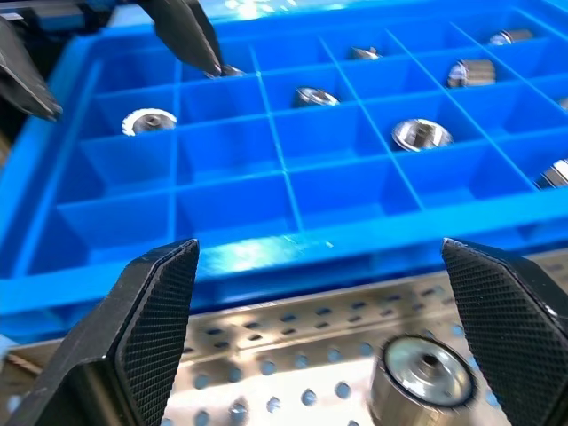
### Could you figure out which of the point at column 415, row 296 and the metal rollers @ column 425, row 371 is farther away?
the point at column 415, row 296

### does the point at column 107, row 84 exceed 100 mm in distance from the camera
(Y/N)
Y

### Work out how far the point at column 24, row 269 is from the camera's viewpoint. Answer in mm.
134 mm

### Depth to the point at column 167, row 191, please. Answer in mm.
164 mm

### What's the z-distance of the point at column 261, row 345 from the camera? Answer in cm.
15.6 cm

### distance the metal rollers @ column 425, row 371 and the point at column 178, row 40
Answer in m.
0.169 m

